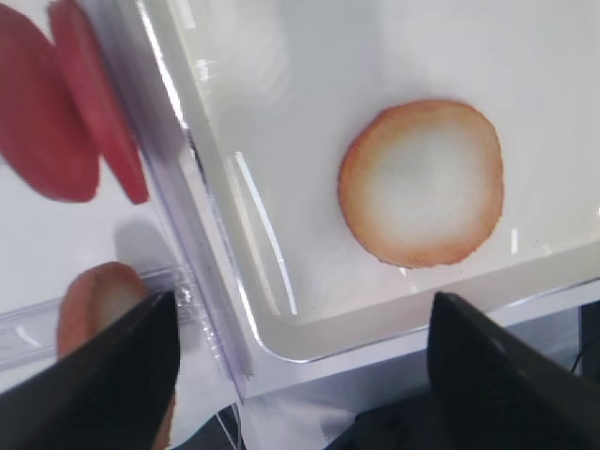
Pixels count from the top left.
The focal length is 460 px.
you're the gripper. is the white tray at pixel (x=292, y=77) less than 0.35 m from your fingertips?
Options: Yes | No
Yes
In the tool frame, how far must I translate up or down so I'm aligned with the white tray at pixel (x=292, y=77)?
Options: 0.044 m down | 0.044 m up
0.044 m up
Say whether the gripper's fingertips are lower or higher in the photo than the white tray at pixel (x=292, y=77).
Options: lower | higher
lower
